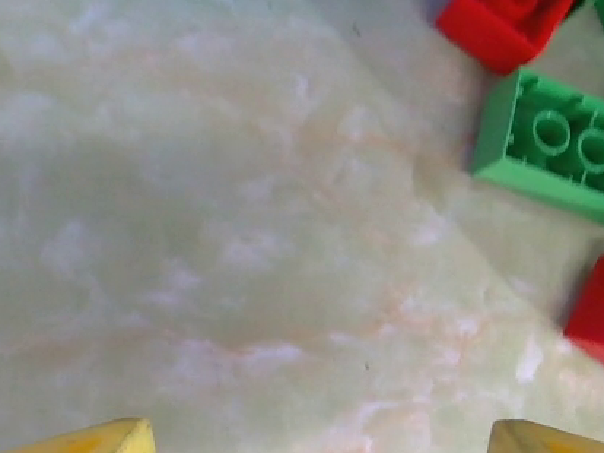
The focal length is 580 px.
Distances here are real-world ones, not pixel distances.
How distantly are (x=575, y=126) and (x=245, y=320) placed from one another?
0.123m

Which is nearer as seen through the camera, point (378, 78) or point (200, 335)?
point (200, 335)

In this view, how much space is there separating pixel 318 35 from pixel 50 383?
0.129 meters

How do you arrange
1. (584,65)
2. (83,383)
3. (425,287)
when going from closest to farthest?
1. (83,383)
2. (425,287)
3. (584,65)

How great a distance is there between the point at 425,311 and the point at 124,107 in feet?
0.354

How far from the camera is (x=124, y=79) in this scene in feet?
0.551

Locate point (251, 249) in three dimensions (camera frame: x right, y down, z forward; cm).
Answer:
(-1.5, 0.7, 16.7)

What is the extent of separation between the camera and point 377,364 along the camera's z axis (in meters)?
0.169

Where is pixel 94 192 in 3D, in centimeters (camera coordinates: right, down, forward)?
(-5.8, -0.9, 16.0)

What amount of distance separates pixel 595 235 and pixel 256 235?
0.117 m

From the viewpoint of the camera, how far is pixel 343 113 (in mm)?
181

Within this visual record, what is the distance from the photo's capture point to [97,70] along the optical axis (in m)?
0.167

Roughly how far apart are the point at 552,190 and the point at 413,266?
0.160 ft

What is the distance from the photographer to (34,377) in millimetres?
148

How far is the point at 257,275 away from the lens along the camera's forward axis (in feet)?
0.545

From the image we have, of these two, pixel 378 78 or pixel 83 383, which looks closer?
pixel 83 383

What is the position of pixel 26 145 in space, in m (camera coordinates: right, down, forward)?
(-0.076, -0.022, 0.159)

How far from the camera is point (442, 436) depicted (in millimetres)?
169

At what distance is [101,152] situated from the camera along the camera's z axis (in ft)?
0.533

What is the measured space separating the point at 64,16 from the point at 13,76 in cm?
2.3

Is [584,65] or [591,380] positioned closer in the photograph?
[591,380]

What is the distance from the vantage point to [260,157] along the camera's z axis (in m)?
0.173

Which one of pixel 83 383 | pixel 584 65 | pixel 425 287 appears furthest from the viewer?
pixel 584 65
